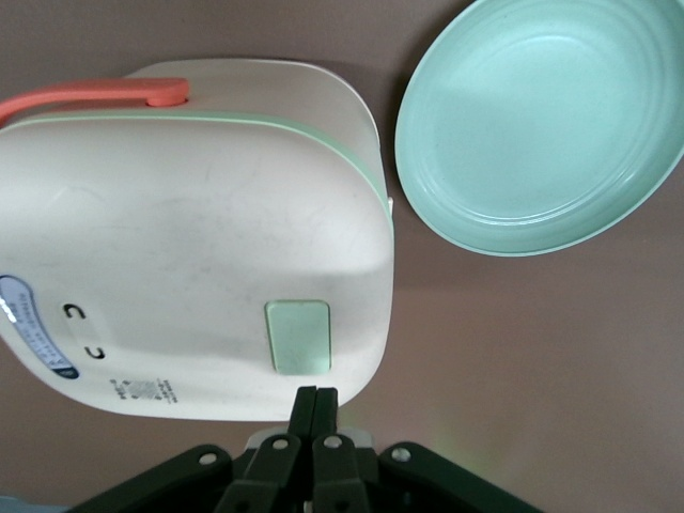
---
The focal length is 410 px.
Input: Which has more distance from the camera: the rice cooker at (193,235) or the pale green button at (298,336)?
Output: the pale green button
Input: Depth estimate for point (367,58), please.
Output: 27.8 centimeters
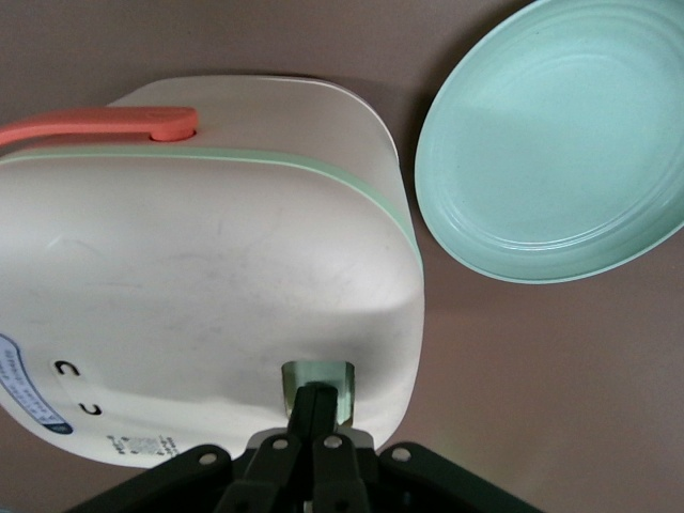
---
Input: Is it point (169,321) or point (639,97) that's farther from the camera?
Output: point (639,97)
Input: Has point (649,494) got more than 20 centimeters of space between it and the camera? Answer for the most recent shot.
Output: yes
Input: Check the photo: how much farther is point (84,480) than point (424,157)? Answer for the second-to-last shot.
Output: 35.7 centimeters
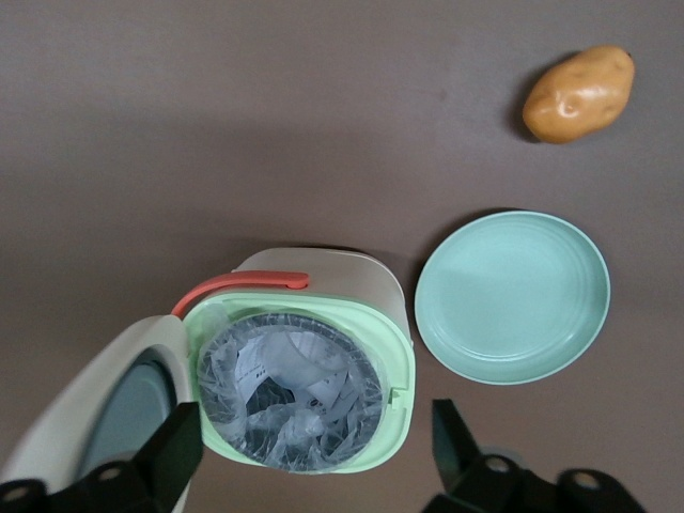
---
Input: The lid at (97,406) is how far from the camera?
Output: 19.8 centimeters
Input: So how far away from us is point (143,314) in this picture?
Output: 50.3 centimeters
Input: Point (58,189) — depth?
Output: 46.4 centimeters
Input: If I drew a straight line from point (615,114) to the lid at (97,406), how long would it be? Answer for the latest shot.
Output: 42.7 centimeters
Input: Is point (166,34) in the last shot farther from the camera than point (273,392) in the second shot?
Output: yes
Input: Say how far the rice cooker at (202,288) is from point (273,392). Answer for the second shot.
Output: 5.1 centimeters
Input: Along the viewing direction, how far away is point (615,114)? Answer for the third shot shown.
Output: 34.8 centimeters
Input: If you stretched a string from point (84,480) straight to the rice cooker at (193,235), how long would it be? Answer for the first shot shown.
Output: 73.7 centimeters
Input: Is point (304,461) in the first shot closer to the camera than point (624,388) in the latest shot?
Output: yes
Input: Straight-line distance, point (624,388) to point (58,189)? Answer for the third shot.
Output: 69.2 centimeters
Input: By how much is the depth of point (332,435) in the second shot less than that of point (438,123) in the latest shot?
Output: 29.4 centimeters
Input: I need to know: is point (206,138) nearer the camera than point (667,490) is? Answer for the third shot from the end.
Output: yes
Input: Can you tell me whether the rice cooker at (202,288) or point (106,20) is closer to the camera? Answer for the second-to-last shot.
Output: the rice cooker at (202,288)
